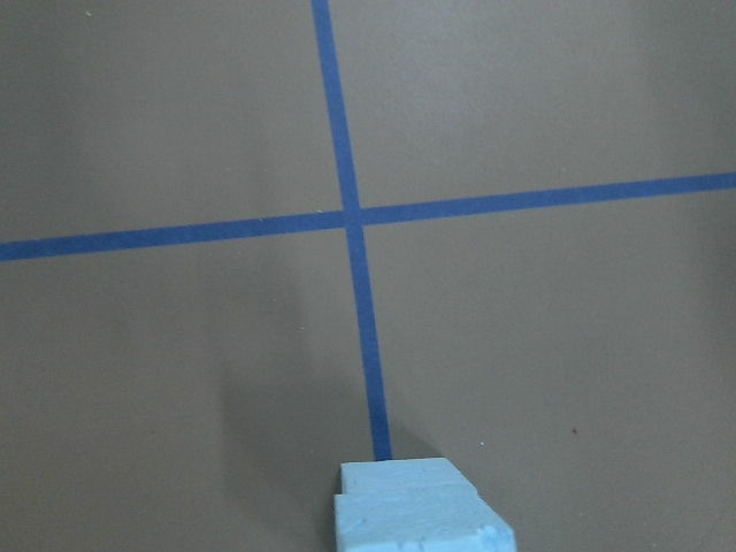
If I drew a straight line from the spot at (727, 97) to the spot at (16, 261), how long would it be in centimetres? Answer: Around 43.2 centimetres.
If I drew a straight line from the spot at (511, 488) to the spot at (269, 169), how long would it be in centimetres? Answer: Around 22.6 centimetres.
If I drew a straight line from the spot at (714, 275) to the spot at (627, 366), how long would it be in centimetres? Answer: Around 8.1 centimetres.
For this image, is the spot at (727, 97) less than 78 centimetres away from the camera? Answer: Yes.
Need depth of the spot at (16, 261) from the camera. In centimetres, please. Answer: Around 28.3 centimetres.
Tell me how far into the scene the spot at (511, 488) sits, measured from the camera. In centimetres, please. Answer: Around 30.1 centimetres.
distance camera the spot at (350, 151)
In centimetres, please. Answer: Around 30.7 centimetres.
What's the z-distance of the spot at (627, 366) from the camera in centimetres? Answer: Around 31.4 centimetres.
